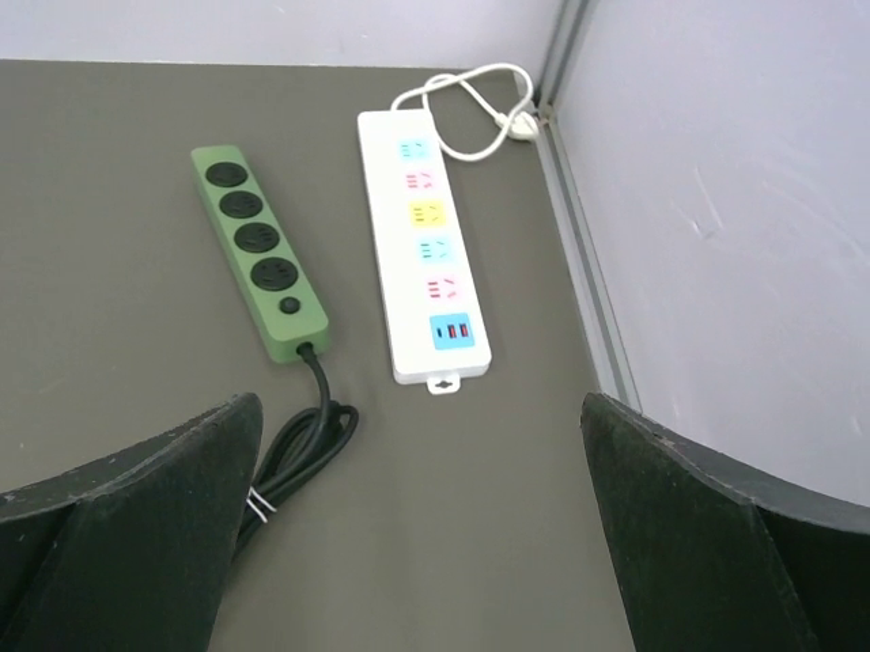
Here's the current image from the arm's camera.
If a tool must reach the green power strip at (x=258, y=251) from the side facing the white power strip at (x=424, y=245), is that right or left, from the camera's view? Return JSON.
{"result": "right"}

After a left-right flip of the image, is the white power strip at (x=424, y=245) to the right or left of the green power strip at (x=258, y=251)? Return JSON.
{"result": "left"}

